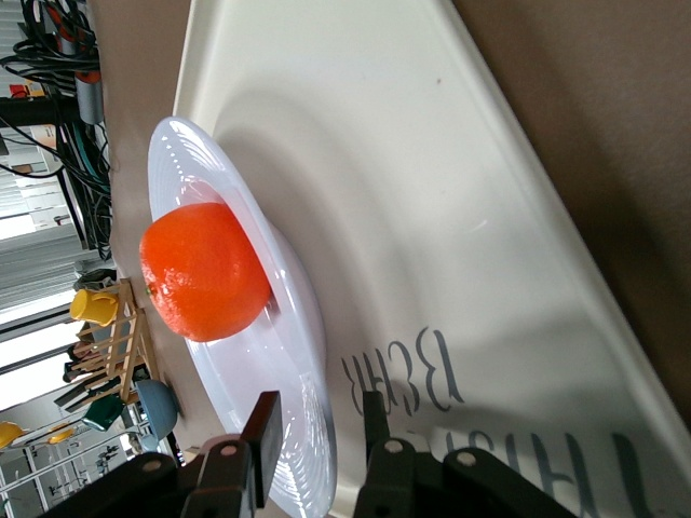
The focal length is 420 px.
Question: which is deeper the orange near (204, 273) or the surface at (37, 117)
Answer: The surface at (37, 117) sits farther back.

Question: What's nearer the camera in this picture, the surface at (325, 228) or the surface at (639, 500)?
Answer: The surface at (639, 500) is closer to the camera.

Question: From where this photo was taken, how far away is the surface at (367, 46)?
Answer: 0.129 metres or so.

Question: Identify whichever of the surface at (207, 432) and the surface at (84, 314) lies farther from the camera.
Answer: The more distant is the surface at (84, 314).

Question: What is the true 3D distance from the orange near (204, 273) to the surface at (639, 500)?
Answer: That's roughly 0.181 metres.

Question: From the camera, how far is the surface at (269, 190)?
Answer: Maybe 0.213 metres.

